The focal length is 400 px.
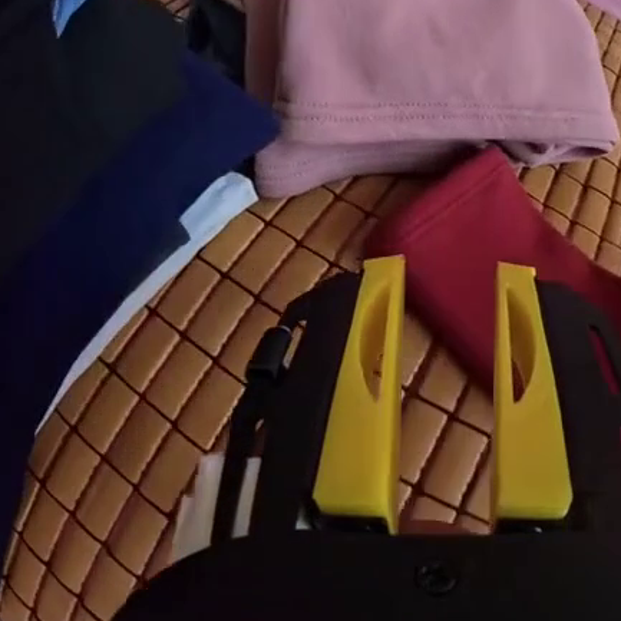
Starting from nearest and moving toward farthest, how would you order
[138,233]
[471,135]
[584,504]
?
1. [584,504]
2. [138,233]
3. [471,135]

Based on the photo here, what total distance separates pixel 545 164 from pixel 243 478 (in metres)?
0.243

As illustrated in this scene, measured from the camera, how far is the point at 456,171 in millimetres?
194

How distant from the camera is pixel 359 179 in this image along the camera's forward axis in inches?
8.40

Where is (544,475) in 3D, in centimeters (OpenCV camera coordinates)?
(3.8, 3.0, 5.9)

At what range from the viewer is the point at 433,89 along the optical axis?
15.7 centimetres

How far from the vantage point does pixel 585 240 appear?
197 mm

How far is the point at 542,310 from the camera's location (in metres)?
0.086

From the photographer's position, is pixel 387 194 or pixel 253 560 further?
pixel 387 194

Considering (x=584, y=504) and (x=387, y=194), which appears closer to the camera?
(x=584, y=504)

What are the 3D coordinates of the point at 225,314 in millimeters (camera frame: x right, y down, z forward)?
(-40, 2, 194)

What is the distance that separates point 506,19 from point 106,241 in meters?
0.207

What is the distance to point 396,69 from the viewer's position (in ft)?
0.496

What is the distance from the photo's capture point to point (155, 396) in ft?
0.604

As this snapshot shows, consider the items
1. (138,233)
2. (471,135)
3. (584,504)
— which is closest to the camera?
(584,504)

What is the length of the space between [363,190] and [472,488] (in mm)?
158

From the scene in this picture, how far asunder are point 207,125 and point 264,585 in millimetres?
125

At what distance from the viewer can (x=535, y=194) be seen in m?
0.209

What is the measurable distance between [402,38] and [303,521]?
0.176 metres

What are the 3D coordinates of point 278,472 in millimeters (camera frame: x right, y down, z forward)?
(-7, 29, 73)

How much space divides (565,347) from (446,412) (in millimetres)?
102

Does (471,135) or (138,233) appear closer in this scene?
(138,233)

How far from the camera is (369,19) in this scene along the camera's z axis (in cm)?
14.1
